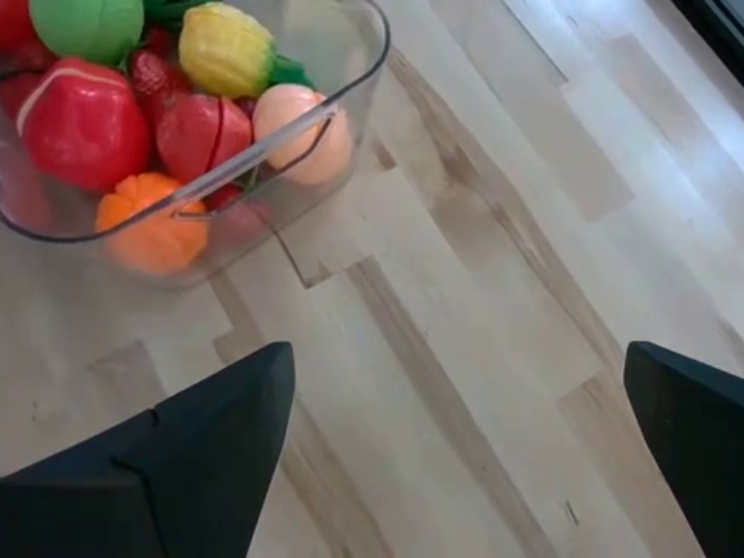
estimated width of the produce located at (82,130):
53 mm
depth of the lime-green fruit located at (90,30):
259 mm
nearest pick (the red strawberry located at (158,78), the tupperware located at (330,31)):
the red strawberry
